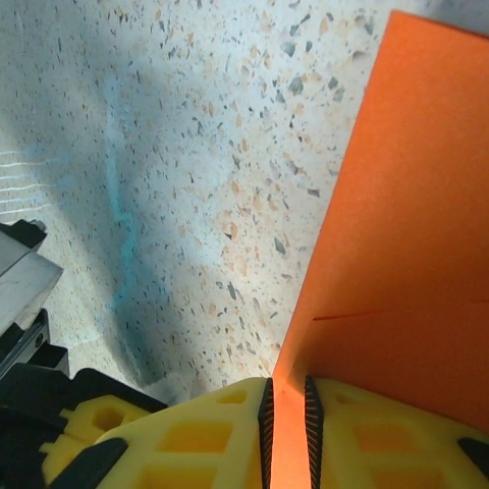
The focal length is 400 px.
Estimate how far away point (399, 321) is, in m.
0.070
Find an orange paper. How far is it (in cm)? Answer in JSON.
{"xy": [470, 201], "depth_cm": 5.6}
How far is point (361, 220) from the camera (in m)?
0.071
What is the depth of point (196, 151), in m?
0.110
